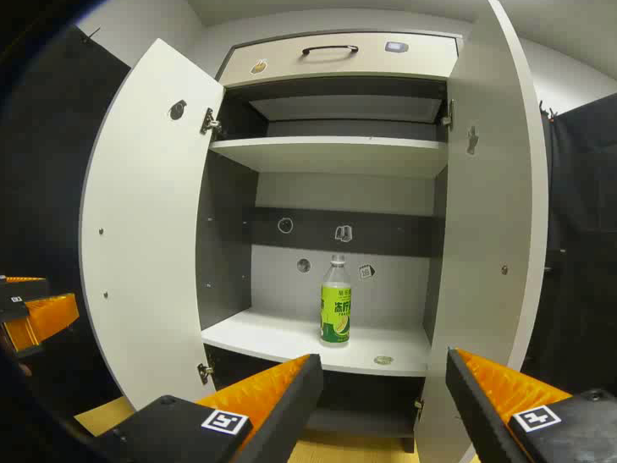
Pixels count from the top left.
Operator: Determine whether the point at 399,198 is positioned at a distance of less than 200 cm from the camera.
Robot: Yes
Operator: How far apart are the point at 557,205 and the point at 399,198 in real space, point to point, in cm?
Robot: 77.5
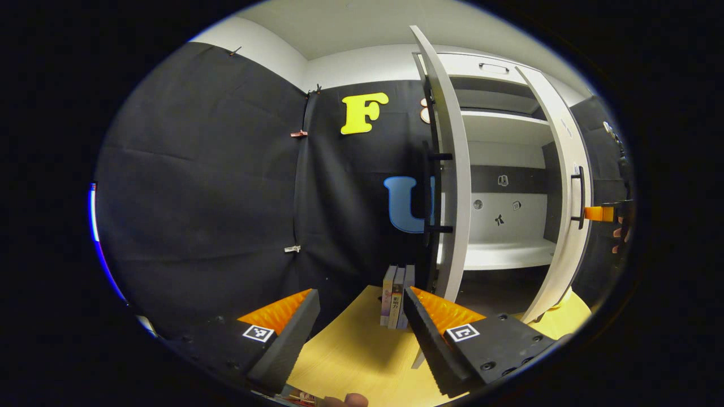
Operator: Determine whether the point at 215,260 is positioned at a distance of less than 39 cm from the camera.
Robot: No
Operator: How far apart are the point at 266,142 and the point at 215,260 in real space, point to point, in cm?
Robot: 63.3
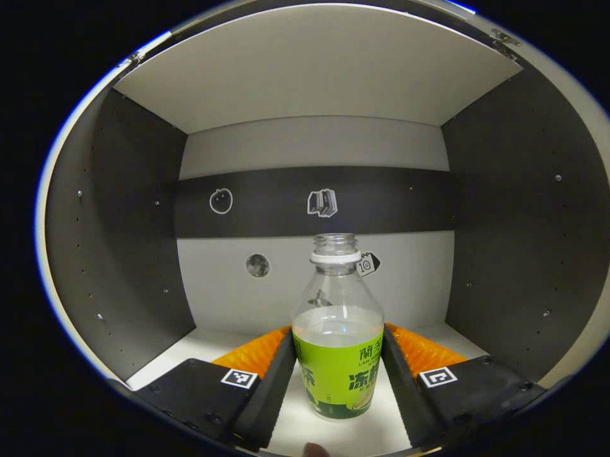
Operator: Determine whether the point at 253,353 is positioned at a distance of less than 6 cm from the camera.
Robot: No
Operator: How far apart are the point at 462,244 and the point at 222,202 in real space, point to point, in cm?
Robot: 40.6
